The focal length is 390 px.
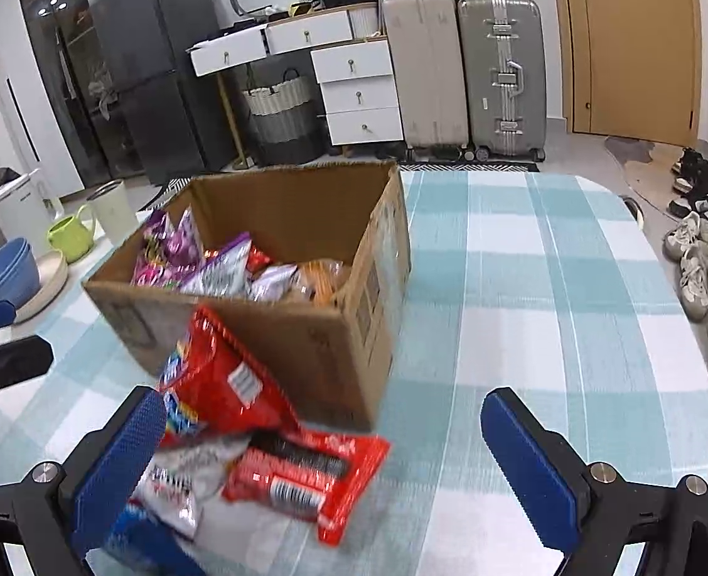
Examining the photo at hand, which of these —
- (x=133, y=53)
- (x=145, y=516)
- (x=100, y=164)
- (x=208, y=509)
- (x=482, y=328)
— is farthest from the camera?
(x=100, y=164)

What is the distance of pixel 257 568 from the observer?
6.78 inches

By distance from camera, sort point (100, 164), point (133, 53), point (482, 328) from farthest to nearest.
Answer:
point (100, 164) → point (133, 53) → point (482, 328)

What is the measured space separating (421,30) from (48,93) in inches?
112.92

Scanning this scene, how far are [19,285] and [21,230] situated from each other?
0.298 metres

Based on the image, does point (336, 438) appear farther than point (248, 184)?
No

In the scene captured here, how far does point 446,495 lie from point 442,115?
5.884 ft

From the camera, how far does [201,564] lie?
0.569ft

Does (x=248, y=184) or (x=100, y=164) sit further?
(x=100, y=164)

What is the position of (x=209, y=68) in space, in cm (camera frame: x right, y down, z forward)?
(-77.1, -120.5, 175.9)

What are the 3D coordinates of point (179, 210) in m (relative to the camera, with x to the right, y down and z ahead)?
(-0.166, -0.074, 0.338)

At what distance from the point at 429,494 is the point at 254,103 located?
212.0cm

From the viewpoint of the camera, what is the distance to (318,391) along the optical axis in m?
0.221

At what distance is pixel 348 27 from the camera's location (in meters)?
1.501

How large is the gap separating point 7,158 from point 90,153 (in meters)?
0.960

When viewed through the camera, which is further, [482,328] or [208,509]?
[482,328]

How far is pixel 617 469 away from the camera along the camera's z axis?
0.588ft

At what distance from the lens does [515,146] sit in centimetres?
163.0

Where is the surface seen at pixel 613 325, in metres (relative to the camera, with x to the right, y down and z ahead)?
(0.217, 0.031, 0.268)

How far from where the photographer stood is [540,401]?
233 millimetres

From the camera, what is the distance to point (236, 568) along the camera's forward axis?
0.173 metres

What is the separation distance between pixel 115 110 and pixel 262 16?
133.9cm

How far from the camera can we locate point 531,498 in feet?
0.251
